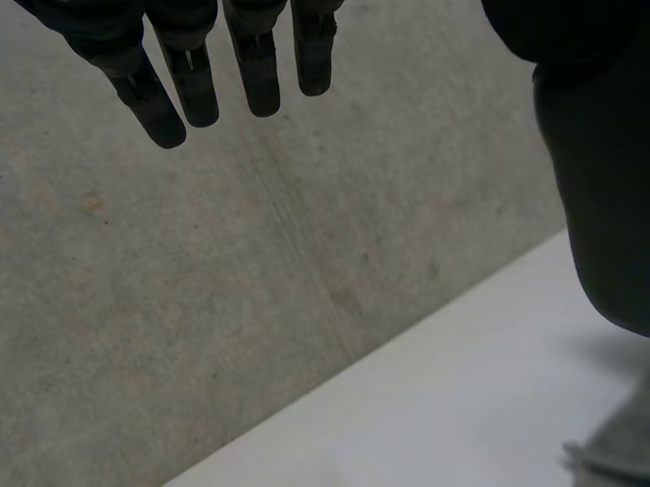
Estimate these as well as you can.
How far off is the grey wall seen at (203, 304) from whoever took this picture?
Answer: Roughly 60.5 cm.
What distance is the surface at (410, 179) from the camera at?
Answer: Roughly 74.0 cm.
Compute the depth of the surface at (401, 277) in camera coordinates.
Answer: Roughly 71.8 cm.
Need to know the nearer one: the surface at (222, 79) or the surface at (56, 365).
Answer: The surface at (56, 365).
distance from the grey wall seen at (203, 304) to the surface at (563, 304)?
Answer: Roughly 51.1 cm.
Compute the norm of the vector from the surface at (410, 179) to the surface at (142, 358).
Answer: Roughly 53.7 cm.
